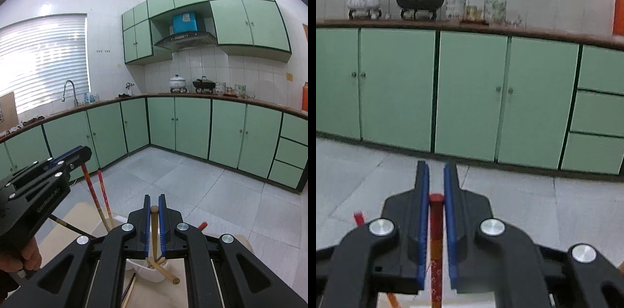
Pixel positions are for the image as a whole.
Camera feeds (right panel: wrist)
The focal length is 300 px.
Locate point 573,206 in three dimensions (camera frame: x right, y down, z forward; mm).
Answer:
(518, 279, 1420)

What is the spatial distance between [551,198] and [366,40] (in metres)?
1.316

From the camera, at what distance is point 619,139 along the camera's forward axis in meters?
1.502

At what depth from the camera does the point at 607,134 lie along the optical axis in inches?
59.12

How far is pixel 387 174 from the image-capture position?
1559 millimetres

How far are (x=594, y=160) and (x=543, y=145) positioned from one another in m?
0.316

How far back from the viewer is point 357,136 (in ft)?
5.862

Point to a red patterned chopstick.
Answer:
[435, 246]

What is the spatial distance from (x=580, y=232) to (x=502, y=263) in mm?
1315

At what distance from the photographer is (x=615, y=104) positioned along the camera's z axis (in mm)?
1422

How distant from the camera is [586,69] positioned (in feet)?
4.498

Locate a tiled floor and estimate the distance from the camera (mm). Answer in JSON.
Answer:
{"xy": [318, 197], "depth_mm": 1277}

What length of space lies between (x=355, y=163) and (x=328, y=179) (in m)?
0.219

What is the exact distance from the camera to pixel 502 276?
71 millimetres

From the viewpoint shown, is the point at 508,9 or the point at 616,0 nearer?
the point at 616,0

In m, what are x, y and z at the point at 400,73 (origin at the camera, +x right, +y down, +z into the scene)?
(-0.378, -0.434, 1.549)

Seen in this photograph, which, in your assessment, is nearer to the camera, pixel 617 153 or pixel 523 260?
pixel 523 260

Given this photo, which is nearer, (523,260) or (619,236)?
(523,260)

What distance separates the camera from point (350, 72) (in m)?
1.595
